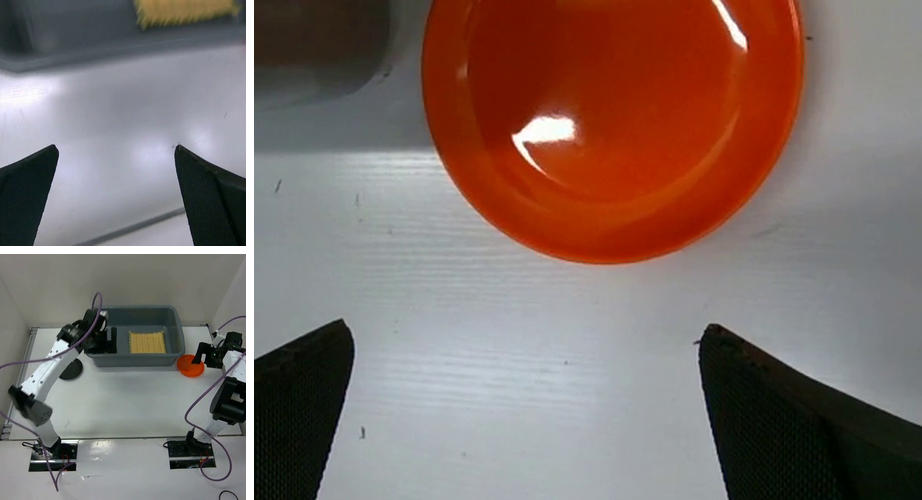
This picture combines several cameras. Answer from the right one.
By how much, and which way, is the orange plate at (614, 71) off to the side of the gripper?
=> My estimate is 3.3 centimetres right.
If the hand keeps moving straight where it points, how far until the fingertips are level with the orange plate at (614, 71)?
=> It's 13.9 centimetres.
